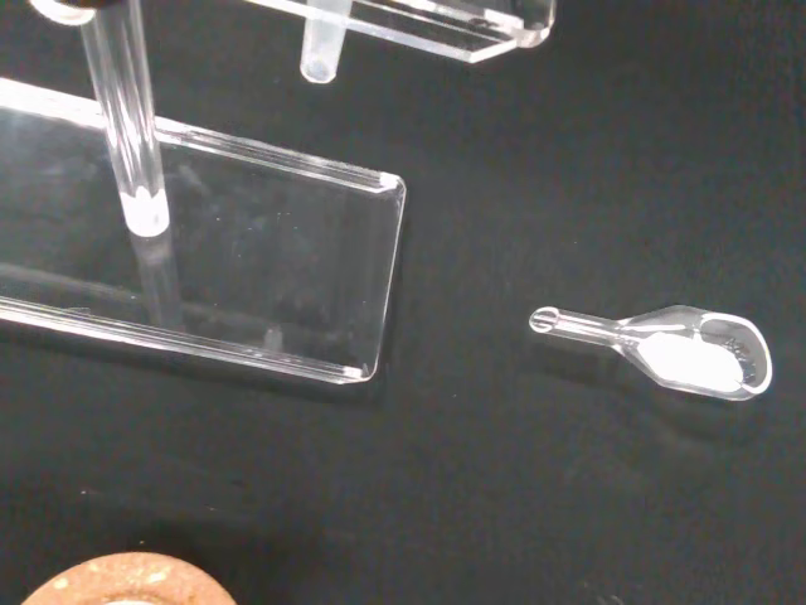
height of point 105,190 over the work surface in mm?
0

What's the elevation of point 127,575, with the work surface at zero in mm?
29

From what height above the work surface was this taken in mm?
290

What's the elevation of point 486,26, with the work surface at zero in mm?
183

